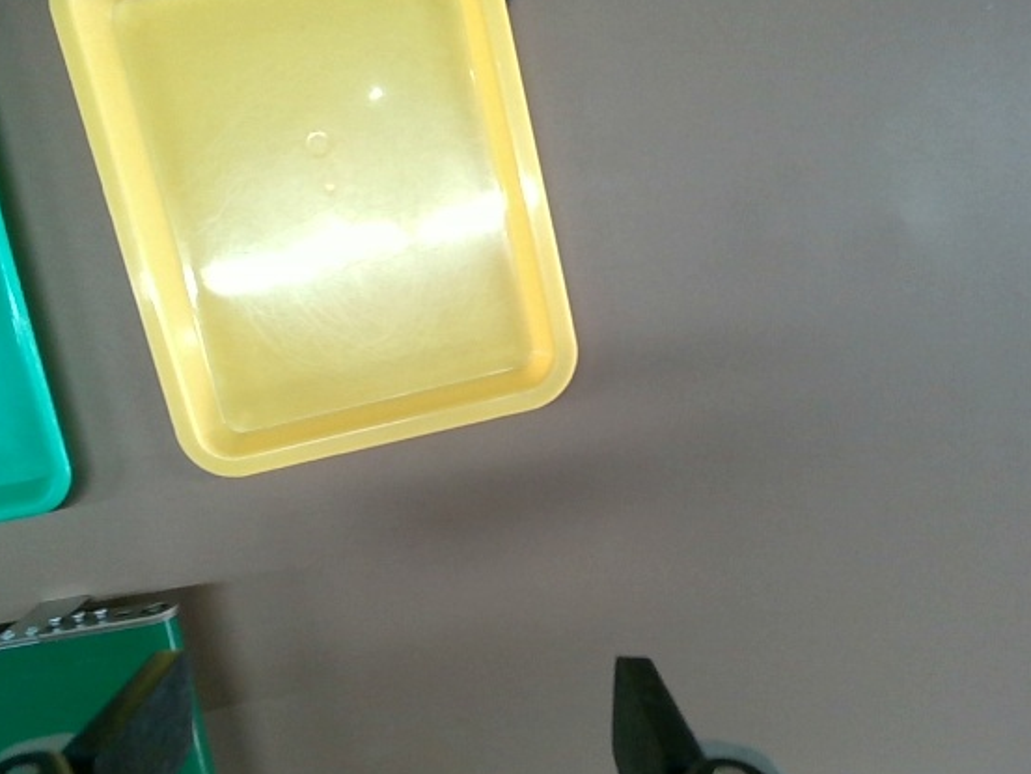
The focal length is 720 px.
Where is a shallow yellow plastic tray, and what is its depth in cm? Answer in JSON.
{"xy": [310, 127], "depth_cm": 46.4}
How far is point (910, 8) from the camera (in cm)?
46.4
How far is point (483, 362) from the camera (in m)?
0.491
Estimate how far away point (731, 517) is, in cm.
51.3
